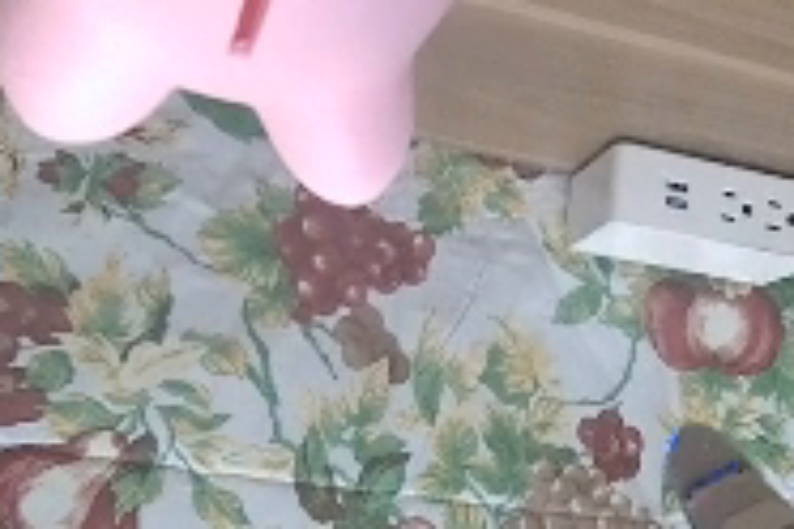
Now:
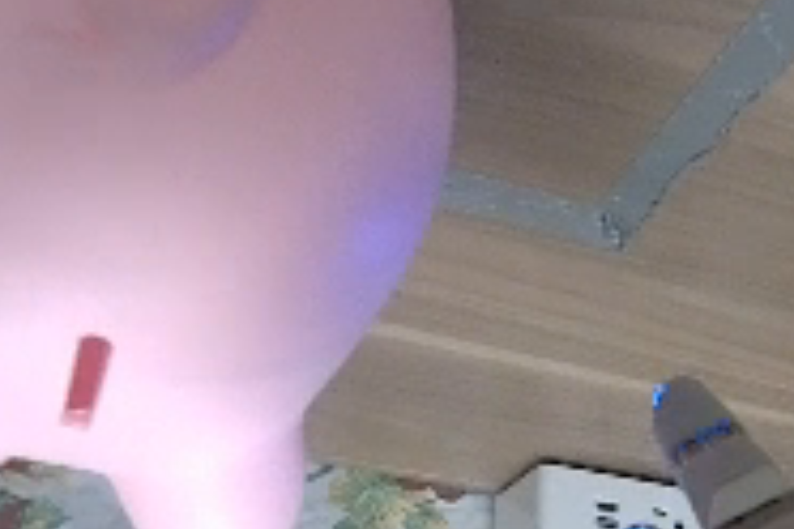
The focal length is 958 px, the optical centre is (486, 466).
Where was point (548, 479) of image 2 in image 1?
[623, 158]
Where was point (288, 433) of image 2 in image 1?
[402, 73]
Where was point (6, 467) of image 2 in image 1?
[122, 131]
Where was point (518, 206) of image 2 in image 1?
out of view
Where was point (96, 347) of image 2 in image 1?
out of view
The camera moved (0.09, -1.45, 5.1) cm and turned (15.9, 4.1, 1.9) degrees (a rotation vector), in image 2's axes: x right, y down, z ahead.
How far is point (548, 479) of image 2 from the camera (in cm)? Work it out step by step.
Same point in image 1: (623, 158)
Lens distortion: small, but non-square pixels can throw off triangulation
Estimated depth: about 50.8 cm
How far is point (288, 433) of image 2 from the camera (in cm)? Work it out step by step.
Same point in image 1: (402, 73)
Lens distortion: small, but non-square pixels can throw off triangulation
Estimated depth: about 19.6 cm
